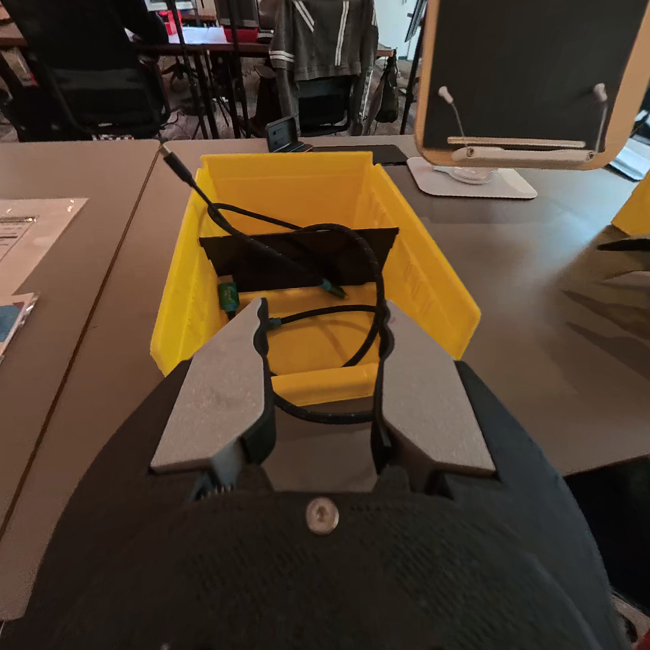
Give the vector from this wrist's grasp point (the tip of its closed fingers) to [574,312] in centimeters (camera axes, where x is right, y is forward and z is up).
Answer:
(30.4, 17.9, 0.0)

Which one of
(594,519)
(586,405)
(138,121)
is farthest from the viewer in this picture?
(138,121)

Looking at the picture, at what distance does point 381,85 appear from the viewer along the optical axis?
1997mm

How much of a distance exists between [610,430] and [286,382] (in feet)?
0.956

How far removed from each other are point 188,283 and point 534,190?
63.8cm

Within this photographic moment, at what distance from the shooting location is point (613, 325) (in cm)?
32.2

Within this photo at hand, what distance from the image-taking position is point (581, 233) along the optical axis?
0.444 metres

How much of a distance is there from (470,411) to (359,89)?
2.082 metres

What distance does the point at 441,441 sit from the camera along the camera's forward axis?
0.219 feet

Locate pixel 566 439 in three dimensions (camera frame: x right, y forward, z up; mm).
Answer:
(210, 237, -100)

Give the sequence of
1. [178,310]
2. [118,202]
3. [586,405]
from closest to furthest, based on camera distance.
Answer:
[178,310], [586,405], [118,202]

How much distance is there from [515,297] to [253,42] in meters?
2.305

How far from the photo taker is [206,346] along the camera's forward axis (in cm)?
9.7

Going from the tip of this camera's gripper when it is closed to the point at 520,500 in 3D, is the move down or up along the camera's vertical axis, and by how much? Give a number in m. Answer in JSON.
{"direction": "down", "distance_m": 0.050}

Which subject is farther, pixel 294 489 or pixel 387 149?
pixel 387 149

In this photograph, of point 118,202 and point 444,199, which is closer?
point 118,202

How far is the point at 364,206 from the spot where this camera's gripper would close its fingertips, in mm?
267

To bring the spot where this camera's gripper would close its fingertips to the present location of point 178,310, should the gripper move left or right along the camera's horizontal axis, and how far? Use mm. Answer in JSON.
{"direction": "left", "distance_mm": 103}

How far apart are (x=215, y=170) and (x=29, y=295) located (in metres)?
0.254

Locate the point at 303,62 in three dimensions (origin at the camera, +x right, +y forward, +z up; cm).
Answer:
(-11.0, 141.4, 135.9)

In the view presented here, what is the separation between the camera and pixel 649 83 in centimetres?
40.0

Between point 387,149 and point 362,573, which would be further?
point 387,149

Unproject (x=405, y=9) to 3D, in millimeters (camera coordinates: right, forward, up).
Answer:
(1415, 4780, 5528)

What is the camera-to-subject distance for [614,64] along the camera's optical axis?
38.6 cm

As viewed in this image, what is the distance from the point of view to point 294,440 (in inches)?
8.95

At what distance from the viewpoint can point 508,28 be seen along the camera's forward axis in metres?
0.361

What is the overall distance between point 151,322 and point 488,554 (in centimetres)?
33.3
